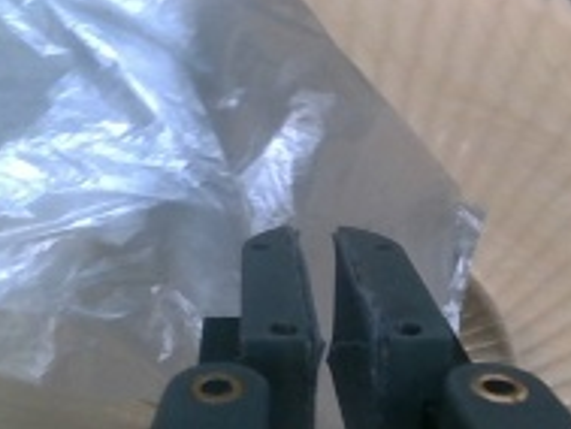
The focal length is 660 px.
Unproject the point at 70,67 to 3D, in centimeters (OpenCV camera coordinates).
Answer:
(-6.6, -4.5, 20.2)

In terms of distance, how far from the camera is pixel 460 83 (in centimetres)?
42.8

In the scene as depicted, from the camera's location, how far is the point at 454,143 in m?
0.412

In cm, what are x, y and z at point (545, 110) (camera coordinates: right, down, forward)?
(16.1, -6.4, 41.7)

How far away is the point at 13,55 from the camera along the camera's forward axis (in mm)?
200

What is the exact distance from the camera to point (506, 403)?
6.6 centimetres

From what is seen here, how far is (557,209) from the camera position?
391 millimetres

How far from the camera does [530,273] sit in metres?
0.377

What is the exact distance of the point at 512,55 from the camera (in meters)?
0.433

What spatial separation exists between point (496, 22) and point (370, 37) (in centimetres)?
8.4

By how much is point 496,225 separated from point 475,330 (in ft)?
0.214

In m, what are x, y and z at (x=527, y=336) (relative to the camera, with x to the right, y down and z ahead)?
(0.132, 0.067, 0.363)

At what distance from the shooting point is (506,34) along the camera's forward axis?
1.442 feet

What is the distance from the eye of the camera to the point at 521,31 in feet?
1.444

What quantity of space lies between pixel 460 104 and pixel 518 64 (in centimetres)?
4.7

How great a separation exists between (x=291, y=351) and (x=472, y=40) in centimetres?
40.3
